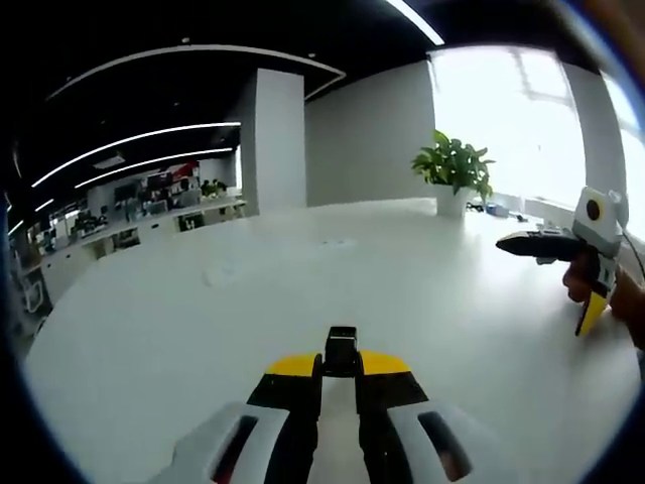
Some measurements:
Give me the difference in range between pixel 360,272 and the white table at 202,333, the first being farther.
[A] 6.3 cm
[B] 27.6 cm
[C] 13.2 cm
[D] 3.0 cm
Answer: [C] 13.2 cm
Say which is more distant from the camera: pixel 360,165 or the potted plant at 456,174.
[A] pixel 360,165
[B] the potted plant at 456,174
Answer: [A] pixel 360,165
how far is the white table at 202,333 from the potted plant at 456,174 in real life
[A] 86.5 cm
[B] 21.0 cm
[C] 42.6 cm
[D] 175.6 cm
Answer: [A] 86.5 cm
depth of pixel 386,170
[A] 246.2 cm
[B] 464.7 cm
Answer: [A] 246.2 cm
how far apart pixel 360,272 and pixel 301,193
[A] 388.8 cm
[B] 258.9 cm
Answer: [B] 258.9 cm
